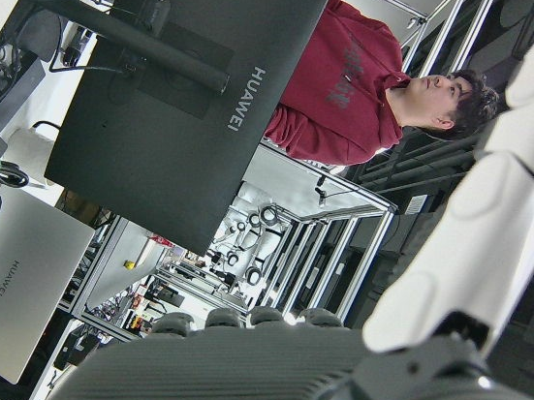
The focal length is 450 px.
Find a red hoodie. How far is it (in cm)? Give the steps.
Location: (332, 118)
Endpoints: (319, 161), (386, 25)
Size in the image = √((386 − 319)² + (161 − 25)²) = 152 px
Real size ≈ 48.4 cm
Distance from the camera = focal length × real size / size in the image = 450 × 48.4 / 152 = 143.3 cm
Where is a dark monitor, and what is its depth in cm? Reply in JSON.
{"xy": [156, 147], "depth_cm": 74.4}
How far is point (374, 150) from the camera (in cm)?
151.3
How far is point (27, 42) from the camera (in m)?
0.719
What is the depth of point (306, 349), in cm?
15.6
